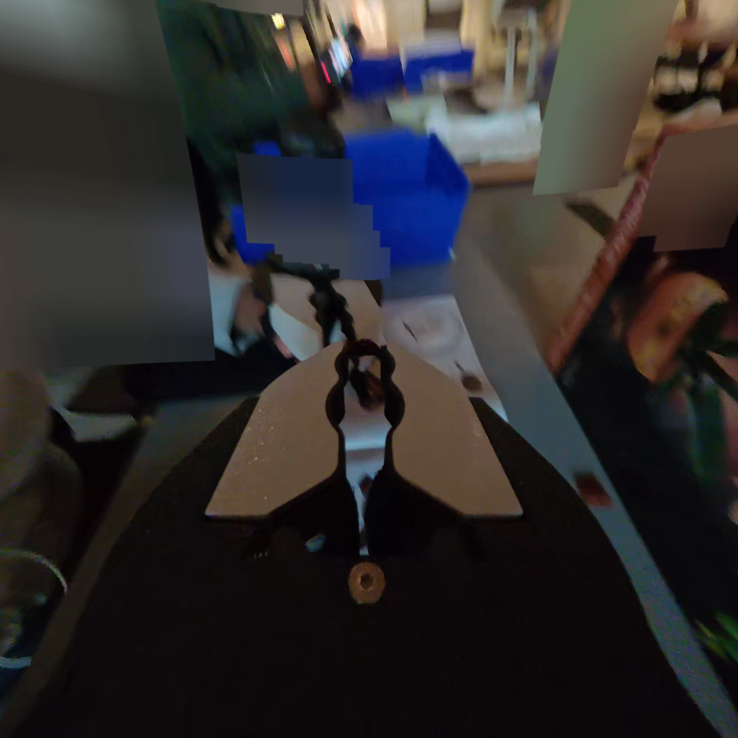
Quick one: the point at (615, 243) nearer the lens than the point at (372, 134)?
Answer:
Yes.
What's the camera depth reading for the point at (613, 454)? Use m.
Answer:
0.223 metres.
how far between the point at (720, 311) and the point at (63, 491)
Use m.
Answer:
0.495 metres.
Need to know the nearer one: the point at (411, 364) or the point at (39, 421).
Answer:
The point at (411, 364).
Camera-to-point at (720, 311) range? Use m.
Answer:
0.147 metres.
depth from camera for the point at (63, 491)
Use m.
Answer:
0.289 metres.
What is the true 3D distance from the point at (372, 134) to the point at (613, 454)? Use m.
Answer:
0.527 metres.
